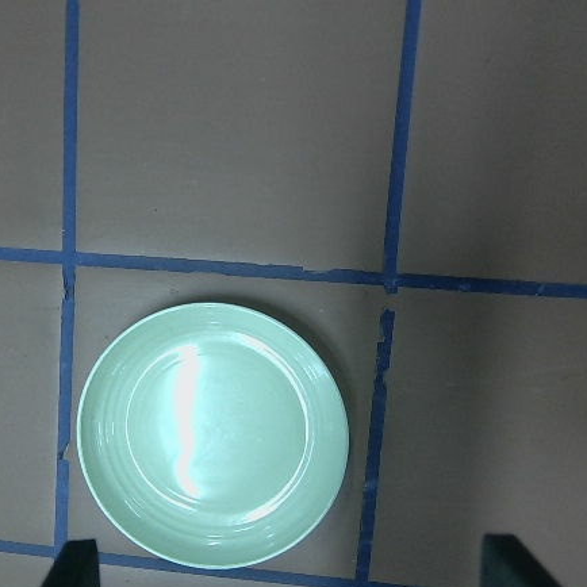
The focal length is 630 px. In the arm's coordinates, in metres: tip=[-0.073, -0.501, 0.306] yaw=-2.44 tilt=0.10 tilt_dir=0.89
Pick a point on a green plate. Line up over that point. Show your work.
Green plate: pixel (213, 433)
Spot straight below the gripper: (295, 352)
Offset right in the image ≈ -0.063 m
Offset up in the image ≈ -0.066 m
Image right, in the arm's axes = (cos(yaw), sin(yaw)) = (cos(-2.44), sin(-2.44)) = (-0.764, -0.645)
Image up, in the arm's axes = (-sin(yaw), cos(yaw)) = (0.645, -0.764)
Move = offset right × image right + offset up × image up = -0.063 × (-0.764, -0.645) + (-0.066) × (0.645, -0.764) = (0.006, 0.091) m
Target = tip + move = (-0.073, -0.501) + (0.006, 0.091) = (-0.067, -0.410) m
Length of the move = √(0.006² + 0.091²) = 0.091 m
Already lined up (within 0.02 m)? 0.091 ≥ 0.02, so no
